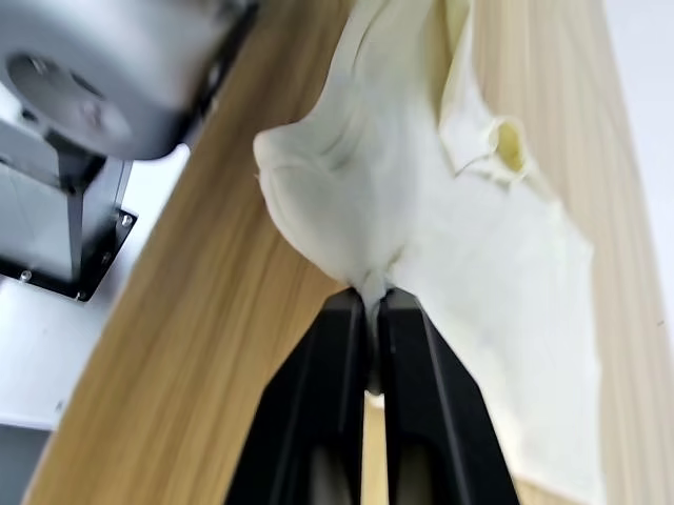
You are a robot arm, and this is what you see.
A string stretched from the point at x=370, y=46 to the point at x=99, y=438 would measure 212 mm.
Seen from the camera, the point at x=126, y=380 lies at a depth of 124 mm.
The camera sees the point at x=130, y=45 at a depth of 124 mm.
